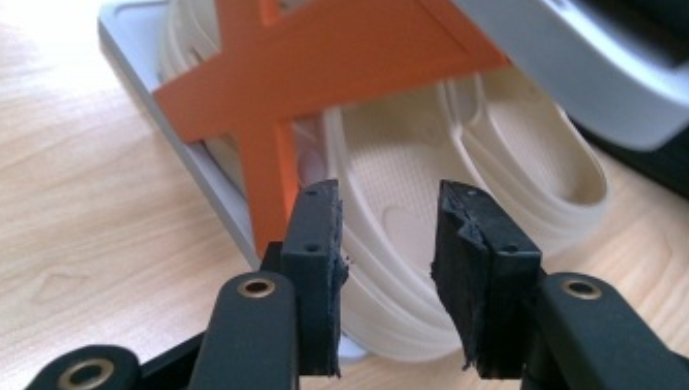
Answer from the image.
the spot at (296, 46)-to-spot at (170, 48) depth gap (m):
0.098
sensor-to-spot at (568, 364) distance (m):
0.060
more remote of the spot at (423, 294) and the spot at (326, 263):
spot at (423, 294)
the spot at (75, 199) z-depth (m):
0.208
